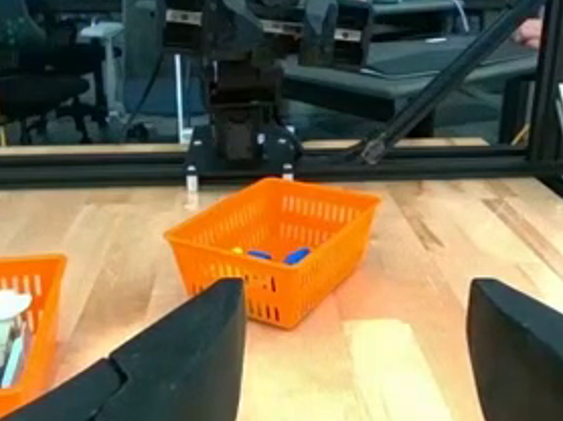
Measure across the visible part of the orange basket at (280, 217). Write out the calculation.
Actual size ≈ 13.7 cm
Edges: (187, 221), (352, 268)
Size in pixels = √((352 − 187)² + (268 − 221)²) = 172 px
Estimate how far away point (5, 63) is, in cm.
290.5
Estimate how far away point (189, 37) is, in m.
0.551
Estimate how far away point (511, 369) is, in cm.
8.8
